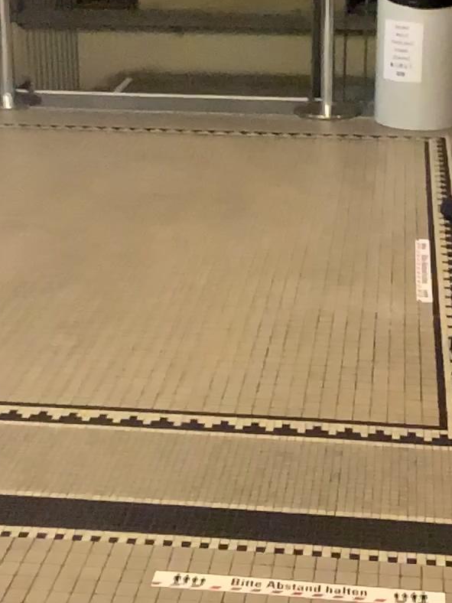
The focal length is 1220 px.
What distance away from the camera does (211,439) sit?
3.11m

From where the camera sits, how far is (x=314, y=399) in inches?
130

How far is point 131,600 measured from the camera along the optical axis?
8.20 feet

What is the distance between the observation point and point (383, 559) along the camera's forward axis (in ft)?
8.59

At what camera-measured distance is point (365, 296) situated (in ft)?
12.9

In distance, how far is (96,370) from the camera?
3.47m

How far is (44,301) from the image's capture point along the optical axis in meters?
3.91
